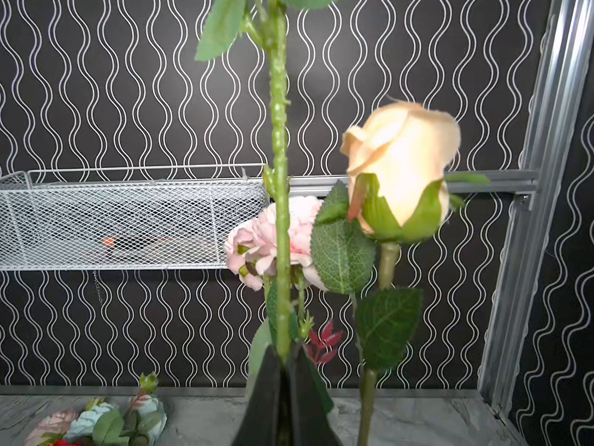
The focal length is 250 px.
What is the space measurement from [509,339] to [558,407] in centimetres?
9.7

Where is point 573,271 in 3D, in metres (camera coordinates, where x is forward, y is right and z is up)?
(0.398, 0.409, -0.067)

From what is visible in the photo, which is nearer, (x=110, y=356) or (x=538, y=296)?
(x=538, y=296)

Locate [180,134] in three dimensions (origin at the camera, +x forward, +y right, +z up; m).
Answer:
(0.425, -0.206, 0.146)

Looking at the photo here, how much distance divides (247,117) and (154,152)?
177mm

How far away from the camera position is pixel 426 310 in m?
0.506

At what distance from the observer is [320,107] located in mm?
417

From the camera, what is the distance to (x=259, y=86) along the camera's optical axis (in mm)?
408

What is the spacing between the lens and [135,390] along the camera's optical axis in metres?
0.512

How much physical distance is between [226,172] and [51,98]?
323 mm

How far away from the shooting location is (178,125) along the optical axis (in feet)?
1.381

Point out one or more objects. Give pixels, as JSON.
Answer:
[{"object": "flower stem", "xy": [278, 231]}]

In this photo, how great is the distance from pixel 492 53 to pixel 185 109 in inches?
19.69

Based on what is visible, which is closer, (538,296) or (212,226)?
(212,226)

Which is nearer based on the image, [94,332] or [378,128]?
[378,128]

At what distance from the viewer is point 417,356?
52.9cm

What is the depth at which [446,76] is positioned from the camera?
406mm

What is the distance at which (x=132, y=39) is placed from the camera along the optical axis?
38.8cm
